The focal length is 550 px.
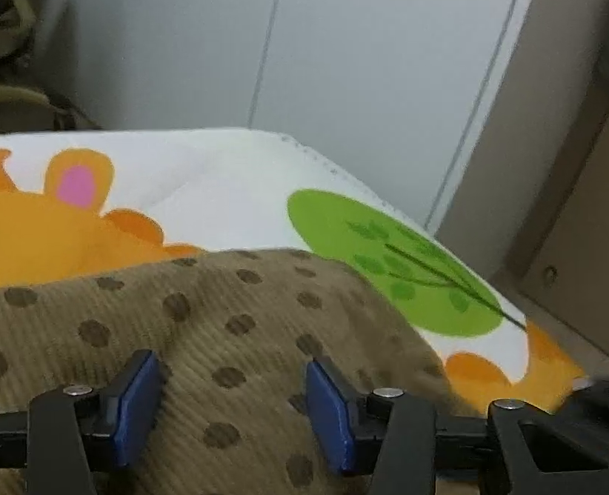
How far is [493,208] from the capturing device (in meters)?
0.936

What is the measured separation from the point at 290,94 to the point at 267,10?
0.147m

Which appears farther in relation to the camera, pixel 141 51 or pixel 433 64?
pixel 141 51

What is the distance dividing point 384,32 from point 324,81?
139mm

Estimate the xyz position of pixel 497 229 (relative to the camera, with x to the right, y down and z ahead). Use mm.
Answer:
(380, -34, 1047)

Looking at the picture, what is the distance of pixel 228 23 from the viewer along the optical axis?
936mm

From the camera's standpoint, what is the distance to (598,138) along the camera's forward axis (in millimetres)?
1035

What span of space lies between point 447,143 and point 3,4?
861 millimetres

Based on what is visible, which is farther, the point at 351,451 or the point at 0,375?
the point at 0,375

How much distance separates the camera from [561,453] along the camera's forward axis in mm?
80

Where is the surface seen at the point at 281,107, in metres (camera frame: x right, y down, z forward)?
(-0.037, -0.236, 0.917)

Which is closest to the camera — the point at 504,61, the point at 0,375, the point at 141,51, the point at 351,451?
the point at 351,451

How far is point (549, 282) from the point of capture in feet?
3.985

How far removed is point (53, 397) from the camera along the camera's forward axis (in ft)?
0.310

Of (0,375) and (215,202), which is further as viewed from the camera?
(215,202)

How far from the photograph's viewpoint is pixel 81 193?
30.8 centimetres

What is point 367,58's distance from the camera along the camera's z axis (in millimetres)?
768

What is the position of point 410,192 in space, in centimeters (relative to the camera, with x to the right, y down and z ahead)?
(15.5, -7.9, 79.7)

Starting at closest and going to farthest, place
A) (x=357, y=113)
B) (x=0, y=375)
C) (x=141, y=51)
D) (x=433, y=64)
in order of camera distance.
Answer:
(x=0, y=375), (x=433, y=64), (x=357, y=113), (x=141, y=51)

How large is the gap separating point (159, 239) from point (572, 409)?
22.4cm

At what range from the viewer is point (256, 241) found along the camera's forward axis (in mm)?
324

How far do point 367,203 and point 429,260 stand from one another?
0.070 meters

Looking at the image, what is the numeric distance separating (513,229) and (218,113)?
2.213 ft
